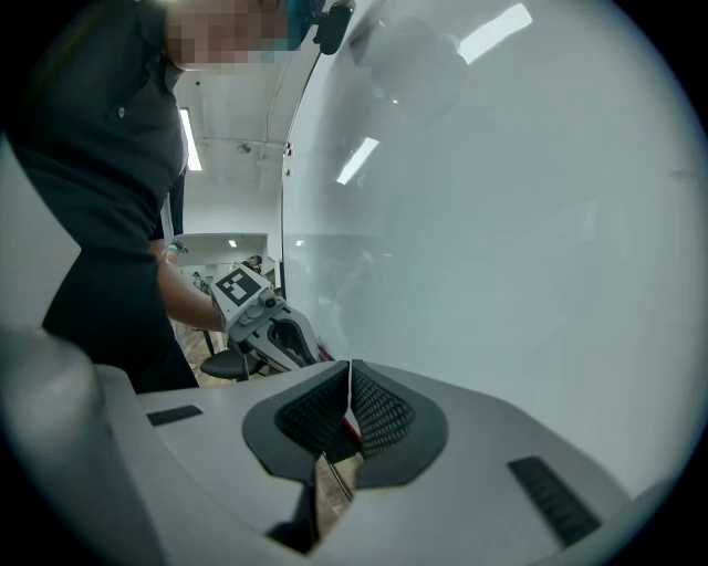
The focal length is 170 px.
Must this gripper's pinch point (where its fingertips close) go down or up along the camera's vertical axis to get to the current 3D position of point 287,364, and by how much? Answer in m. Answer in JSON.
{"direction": "down", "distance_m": 0.053}

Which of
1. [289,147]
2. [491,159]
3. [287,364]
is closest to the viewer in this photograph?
[491,159]

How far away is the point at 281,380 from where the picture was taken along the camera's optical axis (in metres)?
0.077

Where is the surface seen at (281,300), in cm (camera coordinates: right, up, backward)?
(-11.9, -2.8, -26.1)

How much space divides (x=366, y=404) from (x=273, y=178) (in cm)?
369.6

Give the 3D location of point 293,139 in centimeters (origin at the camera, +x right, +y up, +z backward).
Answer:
(-21.9, 52.0, -47.6)

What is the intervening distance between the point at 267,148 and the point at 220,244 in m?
2.477

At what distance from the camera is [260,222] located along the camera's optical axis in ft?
10.515

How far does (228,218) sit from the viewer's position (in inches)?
112.90

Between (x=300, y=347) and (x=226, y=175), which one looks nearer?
(x=300, y=347)

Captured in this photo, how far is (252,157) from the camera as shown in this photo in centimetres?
213.2

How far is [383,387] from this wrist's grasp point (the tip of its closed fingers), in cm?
4.0

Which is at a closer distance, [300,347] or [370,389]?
[370,389]

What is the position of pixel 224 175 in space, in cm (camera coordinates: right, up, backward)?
(-244.2, 203.0, -233.5)

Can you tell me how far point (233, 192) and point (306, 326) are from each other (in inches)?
159.58

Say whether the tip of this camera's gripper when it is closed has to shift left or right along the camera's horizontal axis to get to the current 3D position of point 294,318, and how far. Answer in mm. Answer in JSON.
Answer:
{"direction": "left", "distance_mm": 88}

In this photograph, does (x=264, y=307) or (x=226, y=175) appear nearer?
(x=264, y=307)

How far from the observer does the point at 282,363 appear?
0.648ft

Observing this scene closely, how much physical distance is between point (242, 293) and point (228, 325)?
49mm

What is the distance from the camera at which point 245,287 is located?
22.0cm

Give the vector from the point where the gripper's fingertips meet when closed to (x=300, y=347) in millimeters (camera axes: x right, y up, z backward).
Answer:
(-75, -45, -131)

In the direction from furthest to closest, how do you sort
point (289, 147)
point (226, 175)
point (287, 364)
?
point (226, 175)
point (289, 147)
point (287, 364)

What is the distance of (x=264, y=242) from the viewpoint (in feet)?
12.072

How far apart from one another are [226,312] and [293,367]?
0.114 metres

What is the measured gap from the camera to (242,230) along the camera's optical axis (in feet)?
10.026

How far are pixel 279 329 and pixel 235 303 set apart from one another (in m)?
0.079

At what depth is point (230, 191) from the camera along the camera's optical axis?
9.088ft
